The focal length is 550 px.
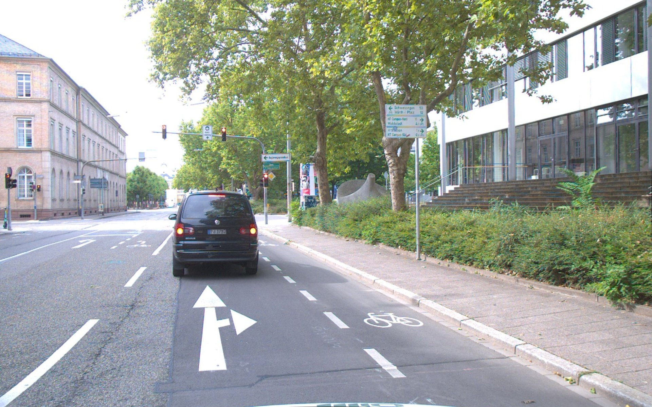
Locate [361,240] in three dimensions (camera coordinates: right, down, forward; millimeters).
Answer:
(997, 1263, 18068)

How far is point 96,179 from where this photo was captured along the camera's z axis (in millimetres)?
64834

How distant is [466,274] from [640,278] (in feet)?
12.7

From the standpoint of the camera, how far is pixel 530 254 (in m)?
8.94

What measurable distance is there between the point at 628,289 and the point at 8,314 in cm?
824

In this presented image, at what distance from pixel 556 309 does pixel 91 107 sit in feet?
231

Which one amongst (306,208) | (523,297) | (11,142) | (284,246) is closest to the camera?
(523,297)

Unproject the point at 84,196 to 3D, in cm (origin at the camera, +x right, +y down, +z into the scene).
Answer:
(-2848, -38, 6324)

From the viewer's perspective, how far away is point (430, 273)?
10.7m

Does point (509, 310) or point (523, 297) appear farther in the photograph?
point (523, 297)

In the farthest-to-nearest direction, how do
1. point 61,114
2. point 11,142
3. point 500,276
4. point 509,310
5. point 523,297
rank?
point 61,114, point 11,142, point 500,276, point 523,297, point 509,310

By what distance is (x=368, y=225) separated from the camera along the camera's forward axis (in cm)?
1729

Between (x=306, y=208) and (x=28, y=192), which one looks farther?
(x=28, y=192)

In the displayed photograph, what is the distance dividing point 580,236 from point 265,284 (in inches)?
215

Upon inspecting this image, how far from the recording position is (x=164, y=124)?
3402cm

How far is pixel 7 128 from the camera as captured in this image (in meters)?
47.8

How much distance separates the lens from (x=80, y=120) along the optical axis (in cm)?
6078

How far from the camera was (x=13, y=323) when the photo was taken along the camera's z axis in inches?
275

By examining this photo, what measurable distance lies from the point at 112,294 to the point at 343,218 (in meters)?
11.9

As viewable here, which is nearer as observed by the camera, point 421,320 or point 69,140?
point 421,320

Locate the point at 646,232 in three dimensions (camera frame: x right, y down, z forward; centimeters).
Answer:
(402, 39, 699)

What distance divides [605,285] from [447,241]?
18.4 ft

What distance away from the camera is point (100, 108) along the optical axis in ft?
236
